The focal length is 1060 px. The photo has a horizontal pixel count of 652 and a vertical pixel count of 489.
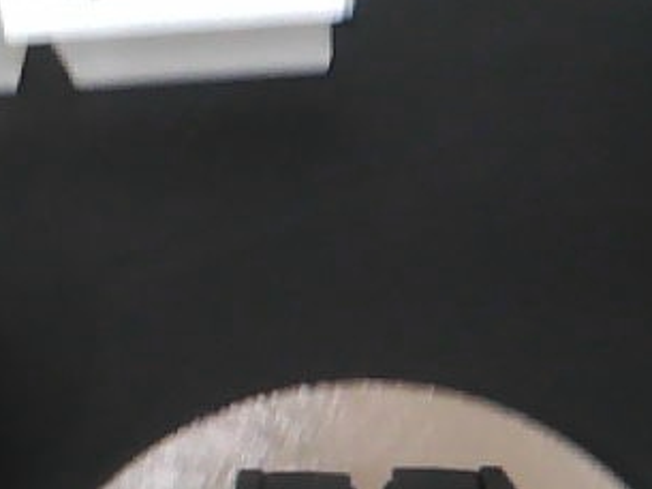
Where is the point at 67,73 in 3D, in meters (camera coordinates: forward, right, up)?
(0.548, -0.131, 0.086)

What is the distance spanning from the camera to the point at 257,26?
50.1cm

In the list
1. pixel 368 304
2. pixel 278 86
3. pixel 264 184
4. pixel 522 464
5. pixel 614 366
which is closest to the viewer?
pixel 522 464

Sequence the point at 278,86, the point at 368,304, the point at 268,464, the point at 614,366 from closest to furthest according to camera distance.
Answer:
the point at 268,464 → the point at 614,366 → the point at 368,304 → the point at 278,86

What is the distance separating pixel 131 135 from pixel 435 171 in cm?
14.8

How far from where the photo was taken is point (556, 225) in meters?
0.455

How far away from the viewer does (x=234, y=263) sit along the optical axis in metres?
0.461

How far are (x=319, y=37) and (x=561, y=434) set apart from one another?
226 mm

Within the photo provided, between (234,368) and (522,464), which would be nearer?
(522,464)

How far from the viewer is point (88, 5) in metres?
0.483

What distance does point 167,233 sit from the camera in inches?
18.71

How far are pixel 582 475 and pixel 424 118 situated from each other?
0.716 feet

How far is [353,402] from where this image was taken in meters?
0.360

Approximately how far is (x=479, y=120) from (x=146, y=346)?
0.613ft

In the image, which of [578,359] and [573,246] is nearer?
[578,359]

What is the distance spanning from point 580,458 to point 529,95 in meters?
0.219

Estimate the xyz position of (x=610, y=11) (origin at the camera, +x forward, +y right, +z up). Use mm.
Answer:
(535, 144, 118)

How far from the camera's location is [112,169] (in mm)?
504

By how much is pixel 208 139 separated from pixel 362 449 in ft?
0.683

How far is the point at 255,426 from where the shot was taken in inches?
14.11

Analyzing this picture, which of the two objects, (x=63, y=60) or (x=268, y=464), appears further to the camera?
(x=63, y=60)

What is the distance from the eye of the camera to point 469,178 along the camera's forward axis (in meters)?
0.476

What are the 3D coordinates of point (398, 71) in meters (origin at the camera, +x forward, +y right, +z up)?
(0.524, 0.036, 0.085)
